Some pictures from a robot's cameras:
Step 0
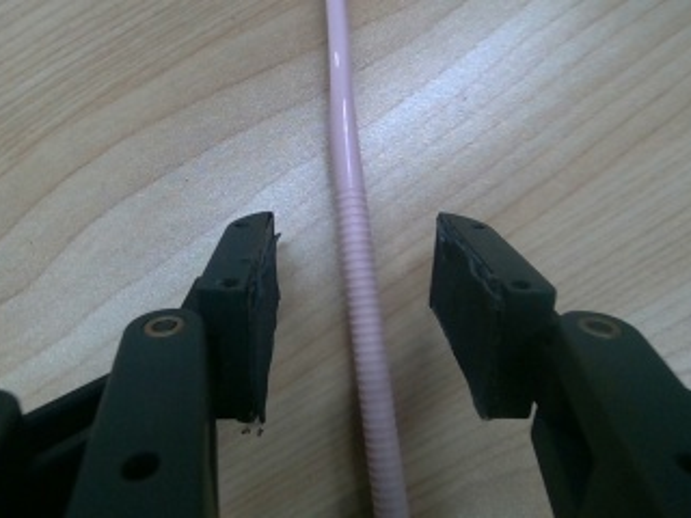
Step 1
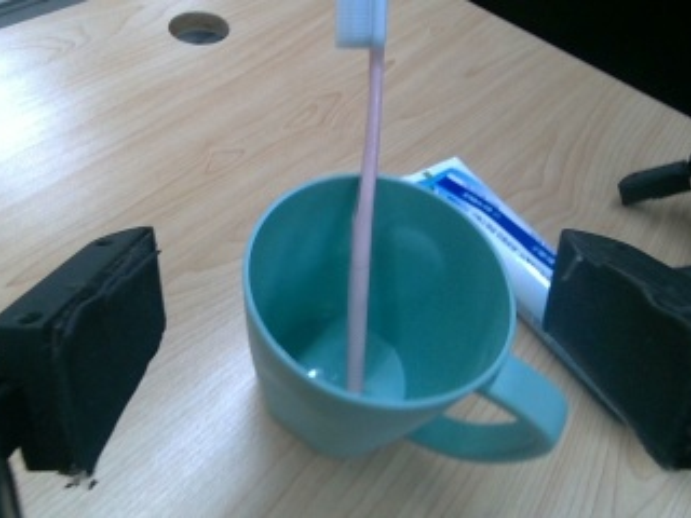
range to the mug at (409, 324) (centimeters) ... 21.9
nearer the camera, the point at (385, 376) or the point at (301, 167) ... point at (385, 376)
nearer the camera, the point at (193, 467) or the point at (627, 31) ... point at (193, 467)
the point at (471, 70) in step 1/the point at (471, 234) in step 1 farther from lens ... point at (471, 70) in step 1
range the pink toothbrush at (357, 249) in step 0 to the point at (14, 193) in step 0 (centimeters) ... 9.0
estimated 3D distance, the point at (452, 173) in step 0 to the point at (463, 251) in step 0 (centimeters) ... 4.3
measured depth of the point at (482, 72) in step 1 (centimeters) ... 40.7
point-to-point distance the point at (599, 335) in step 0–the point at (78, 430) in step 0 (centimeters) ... 7.8
